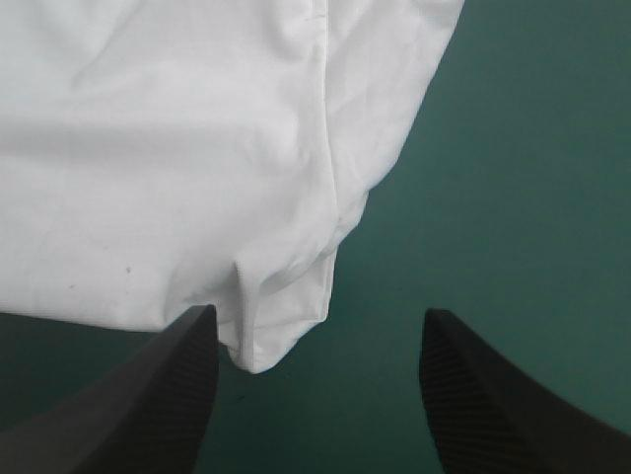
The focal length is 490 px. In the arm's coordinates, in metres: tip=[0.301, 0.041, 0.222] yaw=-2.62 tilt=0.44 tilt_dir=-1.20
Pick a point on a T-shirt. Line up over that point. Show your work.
T-shirt: at (195, 147)
Going straight down, the gripper lands at: (297, 293)
Gap right in the image ~ -0.054 m
Gap up in the image ~ 0.073 m
Image right, in the arm's axes = (cos(yaw), sin(yaw)) = (cos(-2.62), sin(-2.62)) = (-0.867, -0.498)
Image up, in the arm's axes = (-sin(yaw), cos(yaw)) = (0.498, -0.867)
Move = gap right * image right + gap up * image up = -0.054 * (-0.867, -0.498) + 0.073 * (0.498, -0.867) = (0.083, -0.036) m
Target = tip + move = (0.301, 0.041) + (0.083, -0.036) = (0.384, 0.005) m
Length of the move = sqrt(0.083**2 + (-0.036)**2) = 0.090 m
Lined up to begin with (within 0.02 m)? 0.090 >= 0.02, so no
